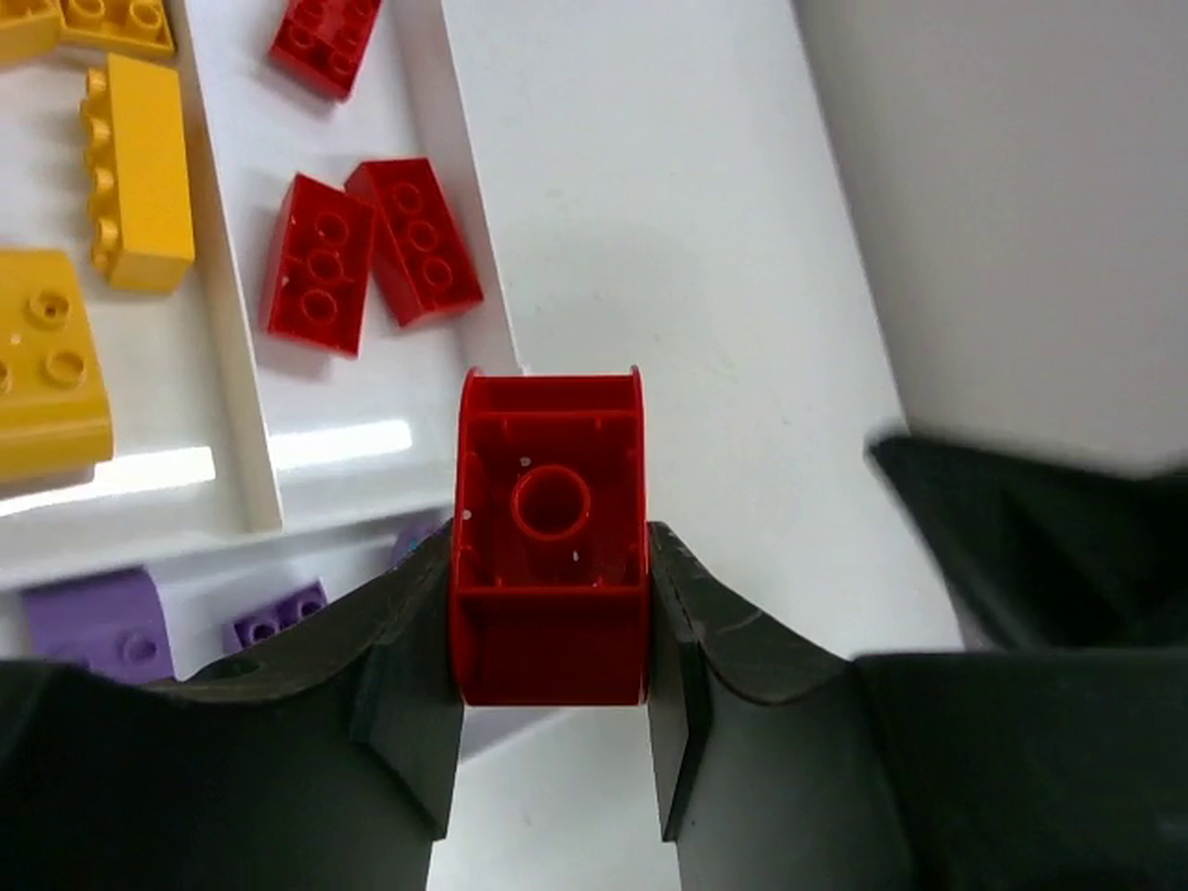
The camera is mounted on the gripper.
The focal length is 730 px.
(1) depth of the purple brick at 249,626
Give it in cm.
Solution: 22.4 centimeters
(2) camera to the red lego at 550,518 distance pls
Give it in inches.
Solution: 5.3 inches
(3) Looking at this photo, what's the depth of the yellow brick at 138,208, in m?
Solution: 0.213 meters
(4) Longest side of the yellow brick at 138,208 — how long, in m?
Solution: 0.069 meters
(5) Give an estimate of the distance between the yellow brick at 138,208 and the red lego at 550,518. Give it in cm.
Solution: 17.2 centimeters
